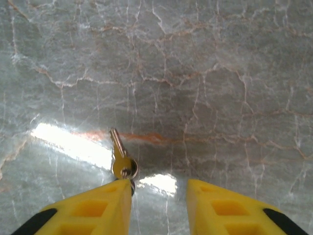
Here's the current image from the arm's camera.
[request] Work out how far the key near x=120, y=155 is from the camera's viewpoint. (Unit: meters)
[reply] Approximately 0.108 m.
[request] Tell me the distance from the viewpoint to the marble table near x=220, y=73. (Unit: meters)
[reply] Approximately 0.099 m.
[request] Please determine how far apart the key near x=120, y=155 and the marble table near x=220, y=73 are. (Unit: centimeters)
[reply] Approximately 7.0 cm.
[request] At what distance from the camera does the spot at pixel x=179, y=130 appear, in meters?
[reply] Approximately 0.105 m.
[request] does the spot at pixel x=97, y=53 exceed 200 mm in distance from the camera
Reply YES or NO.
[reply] NO.
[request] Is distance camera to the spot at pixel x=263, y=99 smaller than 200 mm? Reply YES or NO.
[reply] YES.
